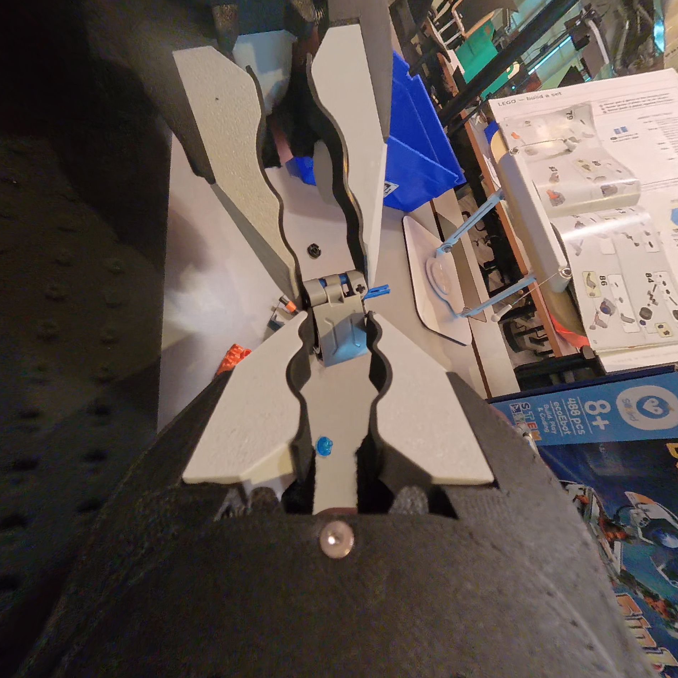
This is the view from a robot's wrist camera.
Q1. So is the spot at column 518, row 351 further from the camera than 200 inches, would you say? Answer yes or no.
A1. No.

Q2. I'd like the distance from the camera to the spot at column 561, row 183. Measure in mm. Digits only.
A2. 377

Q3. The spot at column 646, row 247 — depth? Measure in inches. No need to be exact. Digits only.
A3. 14

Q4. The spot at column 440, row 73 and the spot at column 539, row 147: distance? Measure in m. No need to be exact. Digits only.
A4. 2.62

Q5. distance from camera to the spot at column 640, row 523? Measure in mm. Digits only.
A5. 281

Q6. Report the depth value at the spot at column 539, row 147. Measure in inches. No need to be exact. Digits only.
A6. 16

